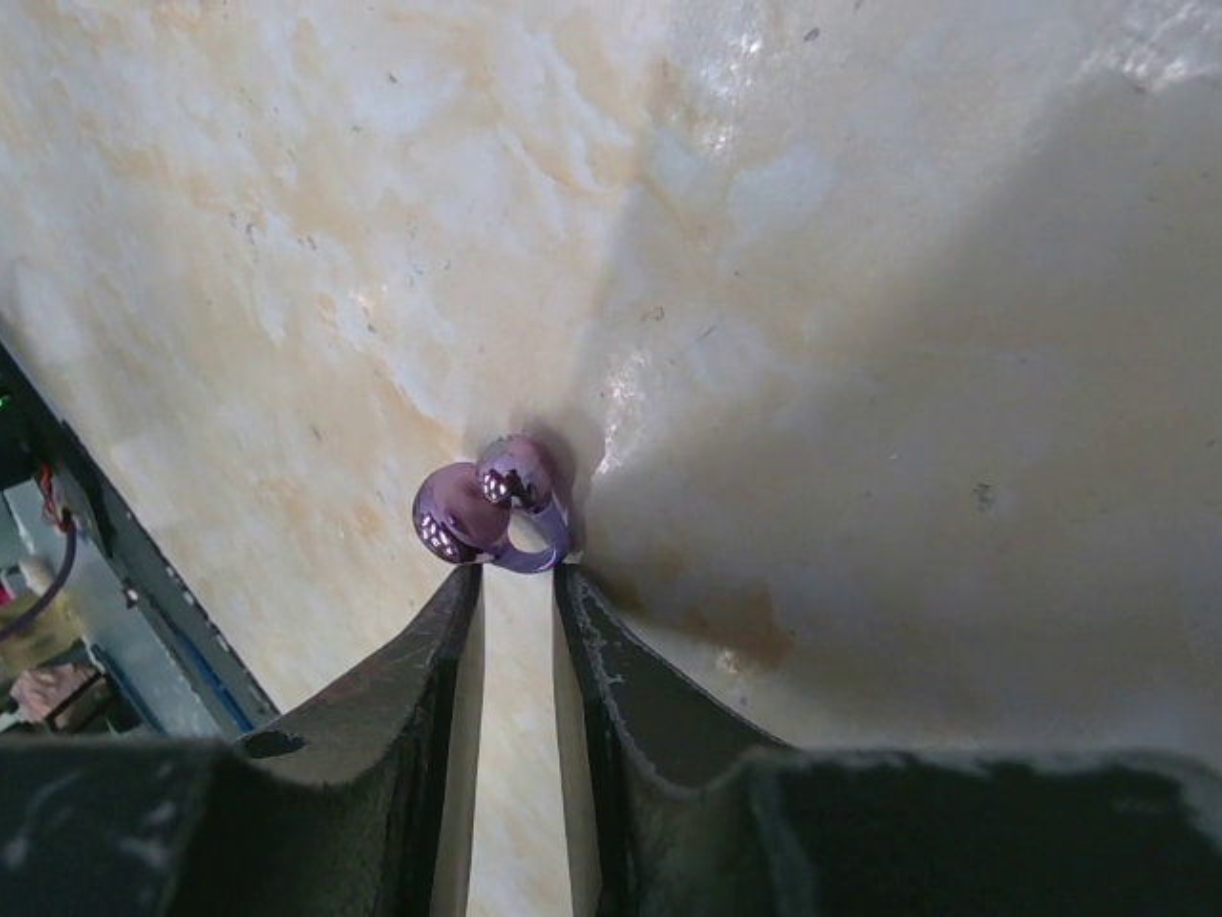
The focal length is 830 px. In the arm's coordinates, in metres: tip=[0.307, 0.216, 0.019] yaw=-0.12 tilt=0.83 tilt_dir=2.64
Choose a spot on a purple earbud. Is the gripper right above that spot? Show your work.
Purple earbud: pixel (493, 511)
Where the gripper would land: (525, 575)
Error right in the image ≈ -0.004 m
Error up in the image ≈ 0.015 m
Image right, in the arm's axes = (cos(yaw), sin(yaw)) = (cos(-0.12), sin(-0.12)) = (0.993, -0.120)
Image up, in the arm's axes = (-sin(yaw), cos(yaw)) = (0.120, 0.993)
Move = error right * image right + error up * image up = -0.004 * (0.993, -0.120) + 0.015 * (0.120, 0.993) = (-0.002, 0.015) m
New position = tip + move = (0.307, 0.216) + (-0.002, 0.015) = (0.305, 0.231) m
Length of the move = sqrt((-0.002)^2 + 0.015^2) = 0.015 m
Lined up (within 0.02 m)? 0.015 < 0.02, so yes
